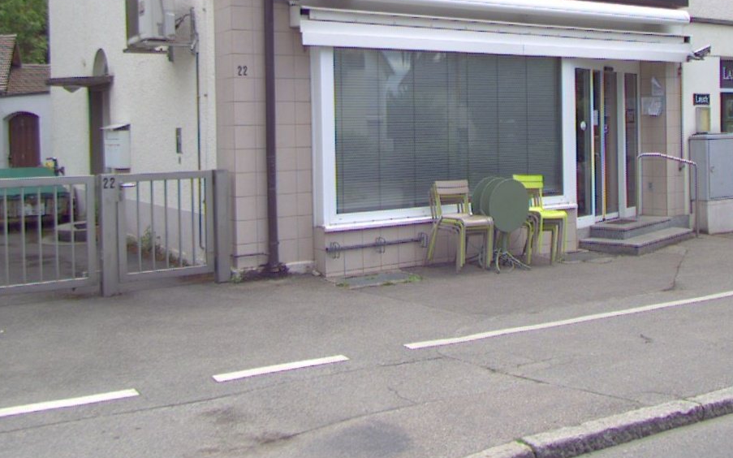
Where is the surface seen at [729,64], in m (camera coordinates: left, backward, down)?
(-6.15, -13.37, -2.67)

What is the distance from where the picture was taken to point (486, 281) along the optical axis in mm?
8356

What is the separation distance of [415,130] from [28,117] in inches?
419

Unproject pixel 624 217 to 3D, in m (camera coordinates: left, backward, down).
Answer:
(-3.59, -11.19, -0.16)

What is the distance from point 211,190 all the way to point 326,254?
4.82ft

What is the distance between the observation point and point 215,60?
8.55 m

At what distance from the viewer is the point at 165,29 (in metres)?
9.01

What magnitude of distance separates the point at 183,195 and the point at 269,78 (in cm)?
190

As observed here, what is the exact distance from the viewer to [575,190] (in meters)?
13.2

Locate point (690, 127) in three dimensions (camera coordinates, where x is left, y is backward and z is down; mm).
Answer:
(-5054, -12396, -1518)

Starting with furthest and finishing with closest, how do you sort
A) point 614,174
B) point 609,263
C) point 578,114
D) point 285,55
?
1. point 578,114
2. point 614,174
3. point 609,263
4. point 285,55

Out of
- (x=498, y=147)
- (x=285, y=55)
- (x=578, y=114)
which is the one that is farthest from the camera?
(x=578, y=114)

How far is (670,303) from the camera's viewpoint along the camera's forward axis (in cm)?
743

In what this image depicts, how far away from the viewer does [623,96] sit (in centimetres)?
1267

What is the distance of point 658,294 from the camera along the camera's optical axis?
7.81 metres

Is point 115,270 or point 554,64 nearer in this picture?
point 115,270

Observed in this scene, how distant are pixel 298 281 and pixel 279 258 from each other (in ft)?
2.05

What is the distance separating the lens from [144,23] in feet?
29.0

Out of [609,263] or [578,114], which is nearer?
[609,263]

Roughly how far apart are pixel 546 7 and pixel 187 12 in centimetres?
470

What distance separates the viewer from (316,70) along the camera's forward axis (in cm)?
870

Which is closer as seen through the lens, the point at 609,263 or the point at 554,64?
the point at 609,263

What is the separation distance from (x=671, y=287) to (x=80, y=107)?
1013 centimetres
